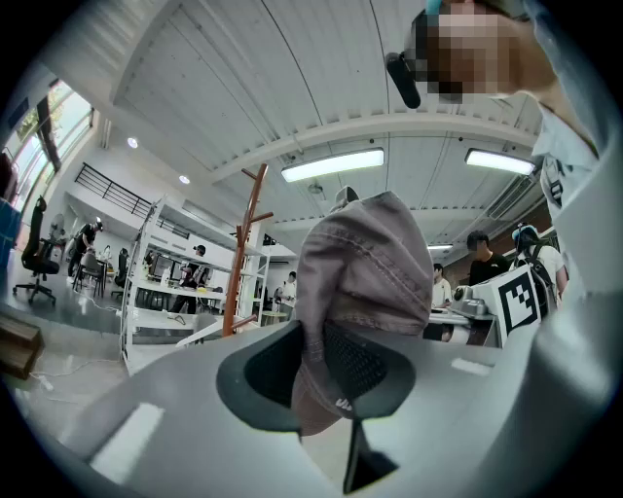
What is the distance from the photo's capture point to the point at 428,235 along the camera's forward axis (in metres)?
3.493

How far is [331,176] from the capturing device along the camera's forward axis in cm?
214.5

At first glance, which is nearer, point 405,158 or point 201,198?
point 405,158

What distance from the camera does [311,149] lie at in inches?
66.83

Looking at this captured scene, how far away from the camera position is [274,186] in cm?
244.5

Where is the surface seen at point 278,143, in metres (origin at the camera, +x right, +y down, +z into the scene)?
(-0.398, -1.290, 1.562)

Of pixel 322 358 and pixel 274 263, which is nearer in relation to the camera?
pixel 322 358

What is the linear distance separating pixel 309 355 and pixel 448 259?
6820 millimetres

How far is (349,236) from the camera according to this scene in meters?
0.107

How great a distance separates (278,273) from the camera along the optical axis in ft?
16.591

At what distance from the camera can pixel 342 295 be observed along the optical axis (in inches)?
4.28

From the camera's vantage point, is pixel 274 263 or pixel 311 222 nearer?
pixel 311 222

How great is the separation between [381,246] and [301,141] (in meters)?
1.796

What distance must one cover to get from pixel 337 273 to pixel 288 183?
8.369 feet

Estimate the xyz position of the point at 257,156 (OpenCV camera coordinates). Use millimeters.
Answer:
(-694, -1190, 1652)

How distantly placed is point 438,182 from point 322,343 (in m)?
2.951

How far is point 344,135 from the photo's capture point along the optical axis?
132.8 cm

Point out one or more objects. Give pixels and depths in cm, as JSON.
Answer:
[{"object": "coat rack", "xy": [240, 247], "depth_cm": 49.6}, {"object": "grey fabric", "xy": [361, 292], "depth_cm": 10.4}]
